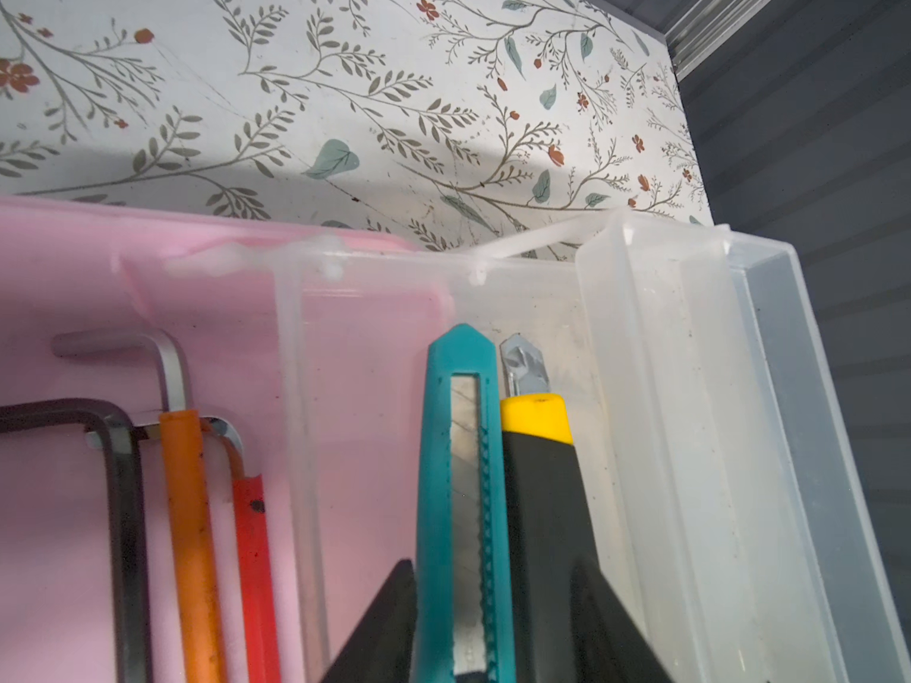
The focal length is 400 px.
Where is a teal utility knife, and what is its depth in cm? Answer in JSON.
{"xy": [446, 679], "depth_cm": 10.9}
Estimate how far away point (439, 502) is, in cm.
12.1
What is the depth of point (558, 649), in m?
0.12
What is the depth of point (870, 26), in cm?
36.7
